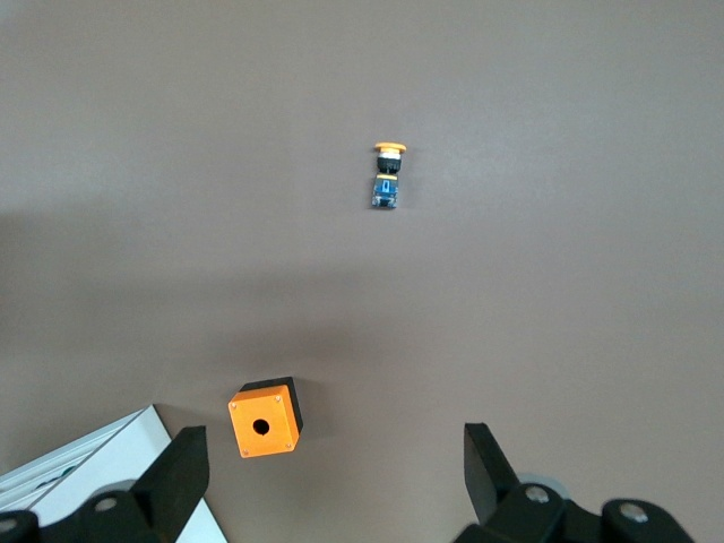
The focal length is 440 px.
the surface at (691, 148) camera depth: 0.531 meters
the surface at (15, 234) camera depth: 0.599 meters
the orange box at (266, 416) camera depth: 0.552 meters
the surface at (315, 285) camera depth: 0.586 meters
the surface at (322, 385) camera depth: 0.605 meters
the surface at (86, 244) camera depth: 0.596 meters
